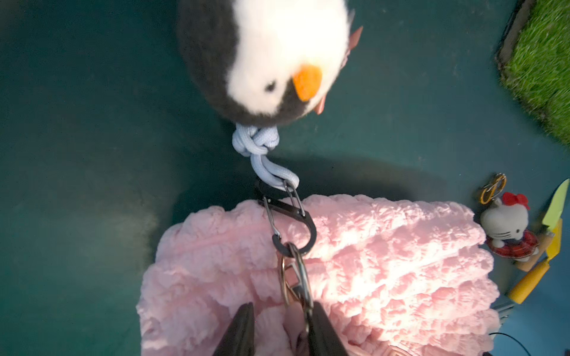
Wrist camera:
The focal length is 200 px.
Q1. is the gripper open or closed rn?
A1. Partly open

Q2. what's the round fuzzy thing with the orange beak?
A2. It's a plush penguin.

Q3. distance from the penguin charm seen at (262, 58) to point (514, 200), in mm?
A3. 408 mm

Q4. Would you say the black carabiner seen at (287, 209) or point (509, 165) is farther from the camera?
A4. point (509, 165)

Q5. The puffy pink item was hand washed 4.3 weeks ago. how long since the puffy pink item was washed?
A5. It was washed 4.3 weeks ago.

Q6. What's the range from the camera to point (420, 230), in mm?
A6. 141 mm

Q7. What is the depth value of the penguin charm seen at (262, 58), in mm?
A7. 64 mm

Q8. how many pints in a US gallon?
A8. 8 pints

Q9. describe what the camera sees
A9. A plush penguin on a pale blue cord is clipped by a black carabiner to a puffy pink item on a dark green surface, with a small white cat figure, some green and yellow items and a patch of grass-like turf off to the right.

